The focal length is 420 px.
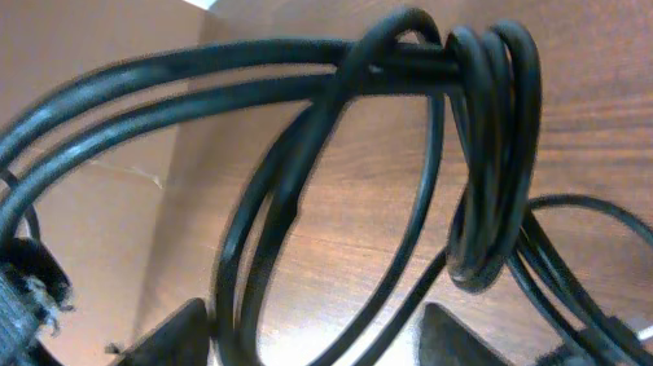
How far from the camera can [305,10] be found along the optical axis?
0.558 meters

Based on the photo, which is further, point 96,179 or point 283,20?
point 96,179

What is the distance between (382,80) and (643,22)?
22.7cm

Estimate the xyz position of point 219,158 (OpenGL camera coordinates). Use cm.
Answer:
(-17.8, 4.1, -69.5)

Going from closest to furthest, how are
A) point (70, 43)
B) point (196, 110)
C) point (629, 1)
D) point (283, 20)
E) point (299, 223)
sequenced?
point (196, 110) → point (629, 1) → point (299, 223) → point (283, 20) → point (70, 43)

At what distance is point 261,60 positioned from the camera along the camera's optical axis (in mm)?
79

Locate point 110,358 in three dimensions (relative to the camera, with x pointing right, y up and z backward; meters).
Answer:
(-0.434, -0.353, -0.843)

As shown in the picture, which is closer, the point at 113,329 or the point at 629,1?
the point at 629,1

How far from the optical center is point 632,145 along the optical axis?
0.221 metres

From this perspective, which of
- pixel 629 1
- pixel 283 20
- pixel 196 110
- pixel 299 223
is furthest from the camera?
pixel 283 20

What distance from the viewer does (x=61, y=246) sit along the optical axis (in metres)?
0.799

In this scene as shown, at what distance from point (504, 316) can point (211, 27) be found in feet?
2.758

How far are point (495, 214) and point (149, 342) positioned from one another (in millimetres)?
74

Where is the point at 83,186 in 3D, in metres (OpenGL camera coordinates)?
(-0.484, -0.007, -0.824)

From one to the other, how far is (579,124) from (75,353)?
922 millimetres

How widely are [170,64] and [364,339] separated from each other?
12.42 inches

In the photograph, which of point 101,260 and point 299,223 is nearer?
point 299,223

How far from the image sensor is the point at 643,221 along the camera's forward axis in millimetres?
211

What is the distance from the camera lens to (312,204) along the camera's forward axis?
1.467ft

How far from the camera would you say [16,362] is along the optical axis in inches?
3.47

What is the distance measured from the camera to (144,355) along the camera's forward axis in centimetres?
6.7

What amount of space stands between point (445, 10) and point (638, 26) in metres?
0.152

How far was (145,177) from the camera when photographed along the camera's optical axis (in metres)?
0.890
